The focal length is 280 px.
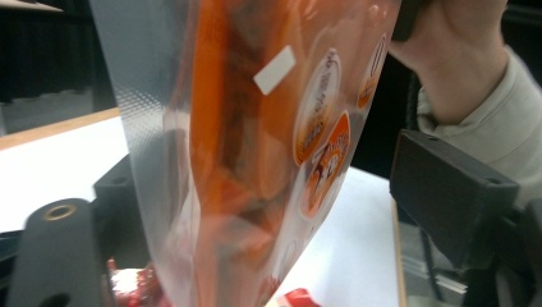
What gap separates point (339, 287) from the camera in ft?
0.890

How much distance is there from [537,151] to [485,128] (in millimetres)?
50

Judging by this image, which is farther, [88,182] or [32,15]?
[32,15]

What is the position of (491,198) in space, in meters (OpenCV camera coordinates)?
(0.060, 0.012, 0.074)

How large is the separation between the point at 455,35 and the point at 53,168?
1.479 ft

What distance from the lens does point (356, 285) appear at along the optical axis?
276 mm

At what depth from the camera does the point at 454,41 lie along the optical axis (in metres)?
0.212

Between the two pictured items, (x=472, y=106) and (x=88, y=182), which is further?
(x=88, y=182)

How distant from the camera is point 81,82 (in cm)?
223.5

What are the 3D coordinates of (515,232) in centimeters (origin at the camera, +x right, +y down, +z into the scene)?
(6.3, 2.0, 7.1)

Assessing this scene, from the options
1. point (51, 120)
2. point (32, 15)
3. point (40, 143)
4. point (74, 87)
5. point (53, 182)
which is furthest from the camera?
point (74, 87)

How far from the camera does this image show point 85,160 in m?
0.375

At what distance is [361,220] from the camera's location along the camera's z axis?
37.5cm

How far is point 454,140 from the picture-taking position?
0.252 metres

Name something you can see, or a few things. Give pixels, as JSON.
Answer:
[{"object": "small red wrapper", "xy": [127, 285]}]

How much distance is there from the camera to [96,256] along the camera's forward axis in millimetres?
54

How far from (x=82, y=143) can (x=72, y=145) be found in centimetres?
1.3

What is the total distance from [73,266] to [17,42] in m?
2.447
